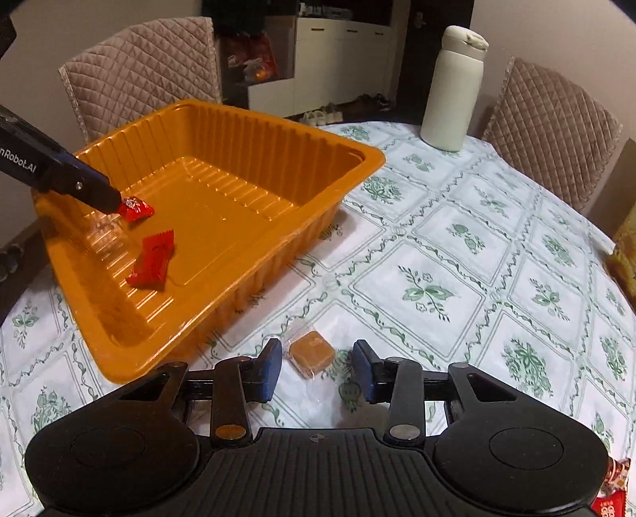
Input: How broad is the brown caramel @ (311, 352)? Answer in a sentence.
Output: My estimate is 0.9 inches.
Input: how far away is the white bottle @ (453, 88) from the camera in this shot
Answer in a sentence.
Output: I'd estimate 12.0 inches.
Input: Report the point-to-point distance between the orange tray @ (239, 167) and the worktop @ (457, 259). Answer in a sentence.
Output: They're about 8.7 inches apart.
Input: Camera-to-worktop @ (457, 259) range? Answer in a sentence.
Output: It's 9.0 inches away.
